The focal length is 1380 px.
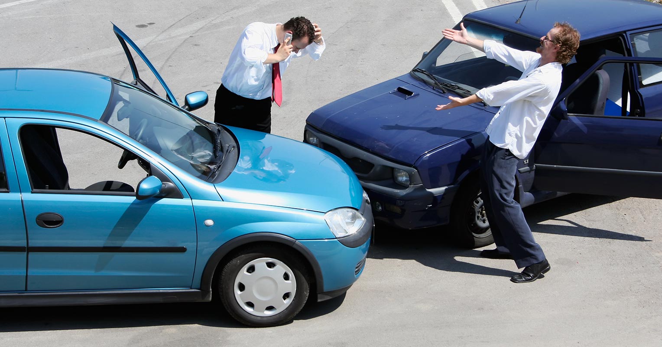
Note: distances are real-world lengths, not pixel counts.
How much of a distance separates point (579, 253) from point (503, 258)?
0.66m

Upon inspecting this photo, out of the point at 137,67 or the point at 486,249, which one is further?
the point at 137,67

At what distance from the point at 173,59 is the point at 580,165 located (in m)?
11.0

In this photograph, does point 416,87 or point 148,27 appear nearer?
point 416,87

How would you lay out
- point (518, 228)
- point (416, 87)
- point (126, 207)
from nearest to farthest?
1. point (126, 207)
2. point (518, 228)
3. point (416, 87)

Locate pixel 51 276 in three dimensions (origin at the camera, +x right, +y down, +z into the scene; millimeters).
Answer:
(-1816, 669, 8969)

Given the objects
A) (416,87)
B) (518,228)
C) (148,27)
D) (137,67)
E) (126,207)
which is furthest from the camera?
(148,27)

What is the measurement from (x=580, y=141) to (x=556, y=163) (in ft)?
0.91

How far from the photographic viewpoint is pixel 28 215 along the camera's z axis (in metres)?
8.62

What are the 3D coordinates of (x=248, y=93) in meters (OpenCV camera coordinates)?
(-0.78, -0.75, 12.88)

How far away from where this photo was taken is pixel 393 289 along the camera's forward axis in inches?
428

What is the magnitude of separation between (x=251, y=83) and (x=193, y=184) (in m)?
3.82

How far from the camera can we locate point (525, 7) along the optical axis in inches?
550

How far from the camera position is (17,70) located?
10.5 metres

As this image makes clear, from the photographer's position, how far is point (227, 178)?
30.9ft

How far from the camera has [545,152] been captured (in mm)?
11664

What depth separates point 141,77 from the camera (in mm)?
20078

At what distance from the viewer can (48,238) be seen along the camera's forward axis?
873 cm

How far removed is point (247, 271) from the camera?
929cm

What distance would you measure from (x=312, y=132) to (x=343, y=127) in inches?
26.2

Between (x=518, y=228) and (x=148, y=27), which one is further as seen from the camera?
(x=148, y=27)

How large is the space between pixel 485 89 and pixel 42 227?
373 centimetres

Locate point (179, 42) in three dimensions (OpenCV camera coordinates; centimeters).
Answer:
(-255, -220, 2317)
